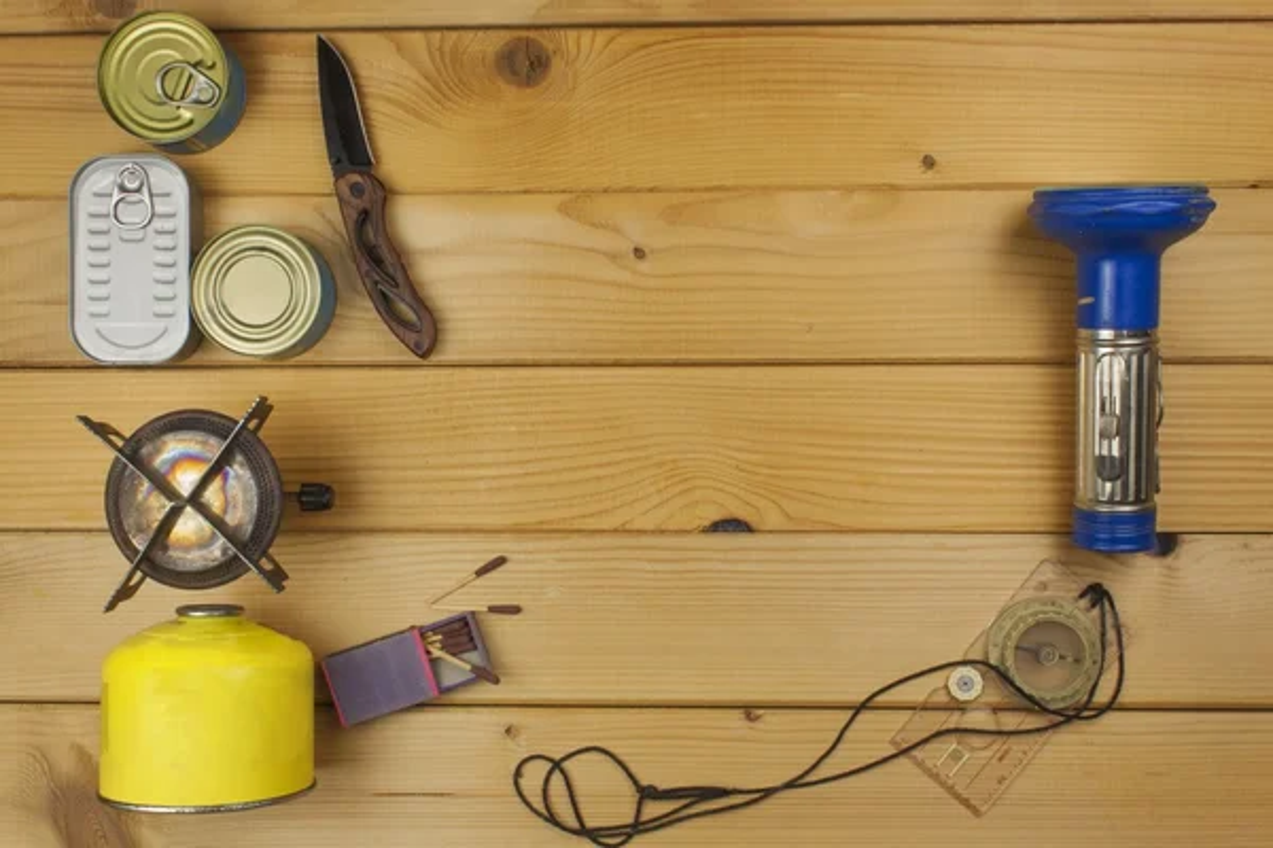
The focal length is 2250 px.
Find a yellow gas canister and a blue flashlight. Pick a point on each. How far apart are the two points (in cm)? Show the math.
Yellow gas canister: pixel (206, 715), depth ≈ 112.2 cm
Blue flashlight: pixel (1119, 348), depth ≈ 114.7 cm
Difference across the image ≈ 49.6 cm
Depth difference = 114.7 - 112.2 = 2.5 cm
Distance = √(difference across the image² + depth difference²) = √(49.6² + 2.5²) = 49.7 cm
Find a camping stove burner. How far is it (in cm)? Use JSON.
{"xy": [196, 499], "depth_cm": 113.7}
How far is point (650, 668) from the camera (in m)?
1.21
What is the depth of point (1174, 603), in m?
1.20
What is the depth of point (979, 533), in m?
1.21
